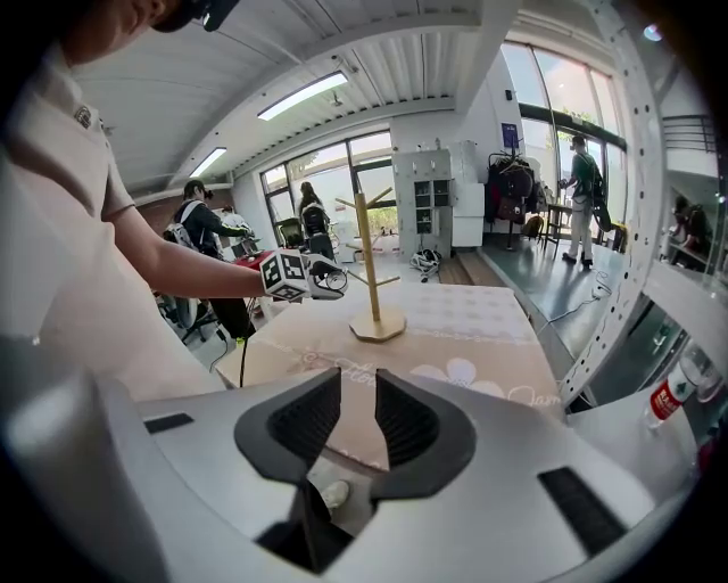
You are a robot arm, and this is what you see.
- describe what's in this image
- A gripper's black jaws face a cloth-covered table with a wooden peg stand on it, with a person in a light polo shirt reaching in from the left and other people around a bright room with large windows.
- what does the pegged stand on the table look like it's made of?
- It looks like light-coloured wood.
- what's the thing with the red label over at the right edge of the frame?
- It's a clear plastic bottle.
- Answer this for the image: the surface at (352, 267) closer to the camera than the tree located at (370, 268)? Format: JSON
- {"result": false}
